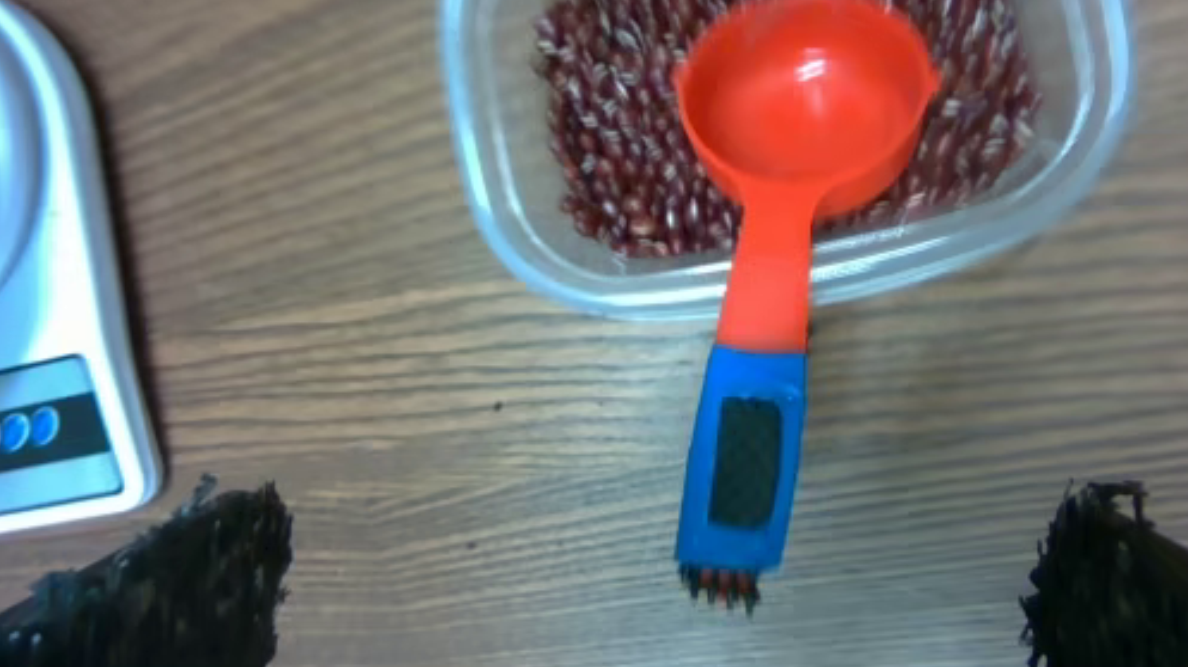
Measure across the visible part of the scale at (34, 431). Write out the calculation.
Actual size ≈ 19.5 cm
Edges: (38, 25), (38, 527)
Size in pixels = 527 - 25 = 502 px
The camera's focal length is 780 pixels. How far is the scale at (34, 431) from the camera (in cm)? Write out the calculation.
Depth = focal length × actual size / size in pixels = 780 × 19.5 / 502 = 30.3 cm
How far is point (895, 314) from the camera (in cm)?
24.5
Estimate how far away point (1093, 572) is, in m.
0.09
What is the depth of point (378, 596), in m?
0.28
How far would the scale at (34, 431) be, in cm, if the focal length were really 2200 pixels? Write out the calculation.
Depth = focal length × actual size / size in pixels = 2200 × 19.5 / 502 = 85.5 cm
